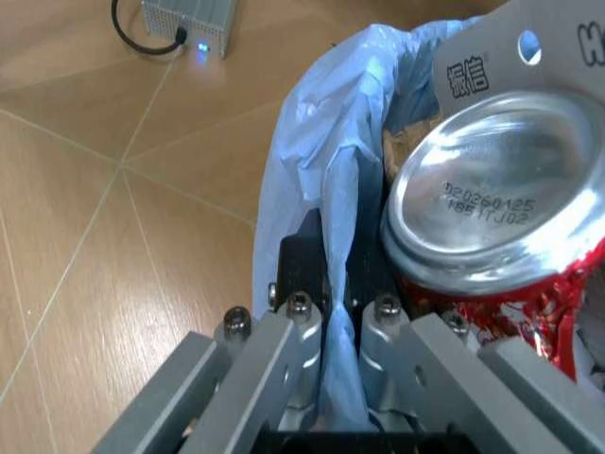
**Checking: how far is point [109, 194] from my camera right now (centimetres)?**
Roughly 43.0 centimetres.

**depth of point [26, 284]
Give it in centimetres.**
I'd estimate 37.4 centimetres.

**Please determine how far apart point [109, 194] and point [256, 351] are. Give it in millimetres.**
It's about 447 millimetres.

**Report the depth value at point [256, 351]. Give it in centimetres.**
Estimated at 7.2 centimetres.

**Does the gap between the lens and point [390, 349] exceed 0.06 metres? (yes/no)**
Yes.

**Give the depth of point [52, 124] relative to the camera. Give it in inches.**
17.4 inches from the camera.

